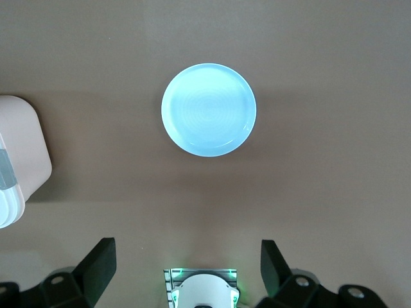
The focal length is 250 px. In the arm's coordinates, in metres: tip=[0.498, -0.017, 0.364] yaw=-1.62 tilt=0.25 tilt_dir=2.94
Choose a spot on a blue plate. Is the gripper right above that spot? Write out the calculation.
Blue plate: at (209, 109)
Going straight down, the gripper lands at: (206, 119)
Offset right in the picture ≈ 0.006 m
Offset up in the picture ≈ 0.020 m
Picture right, in the arm's axes = (cos(yaw), sin(yaw)) = (cos(-1.62), sin(-1.62)) = (-0.049, -0.999)
Picture up, in the arm's axes = (-sin(yaw), cos(yaw)) = (0.999, -0.049)
Move = offset right · picture right + offset up · picture up = 0.006 · (-0.049, -0.999) + 0.020 · (0.999, -0.049) = (0.020, -0.007) m
Goal = tip + move = (0.498, -0.017) + (0.020, -0.007) = (0.518, -0.024) m
Length of the move = √(0.020² + (-0.007)²) = 0.021 m
Lined up (within 0.02 m)? 0.021 ≥ 0.02, so no
